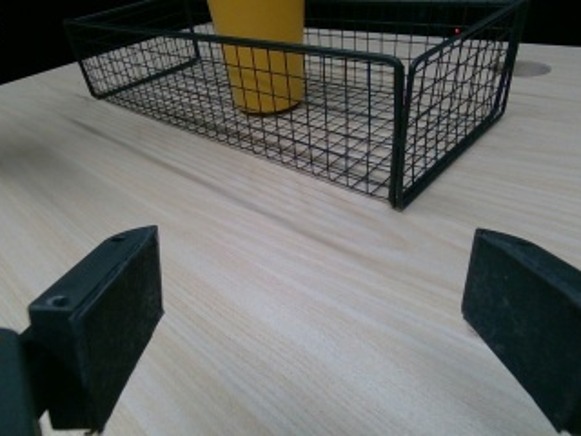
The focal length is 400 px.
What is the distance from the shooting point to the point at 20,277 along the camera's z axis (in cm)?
19.9

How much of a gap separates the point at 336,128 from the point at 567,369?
0.831 feet

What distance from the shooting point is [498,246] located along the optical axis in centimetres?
8.0

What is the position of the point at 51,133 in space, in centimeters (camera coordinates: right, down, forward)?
(-22.2, -7.9, 35.6)

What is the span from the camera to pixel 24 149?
13.06 inches

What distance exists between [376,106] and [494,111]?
0.286 feet

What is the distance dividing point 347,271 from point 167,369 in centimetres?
8.7

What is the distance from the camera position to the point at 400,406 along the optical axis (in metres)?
0.13

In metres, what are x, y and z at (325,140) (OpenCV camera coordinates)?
(0.025, -0.055, 0.284)

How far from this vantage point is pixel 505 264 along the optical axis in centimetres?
7.8

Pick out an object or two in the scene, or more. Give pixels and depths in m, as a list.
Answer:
- basket (396, 128): 0.186 m

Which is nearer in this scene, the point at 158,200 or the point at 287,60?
the point at 158,200

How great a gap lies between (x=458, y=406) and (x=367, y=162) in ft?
0.48

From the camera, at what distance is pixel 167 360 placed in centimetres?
15.3

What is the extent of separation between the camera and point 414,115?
1.005ft

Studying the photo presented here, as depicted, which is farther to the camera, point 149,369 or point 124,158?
point 124,158

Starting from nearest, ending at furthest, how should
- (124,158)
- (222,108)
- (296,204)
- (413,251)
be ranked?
(413,251), (296,204), (124,158), (222,108)

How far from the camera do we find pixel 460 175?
0.778ft
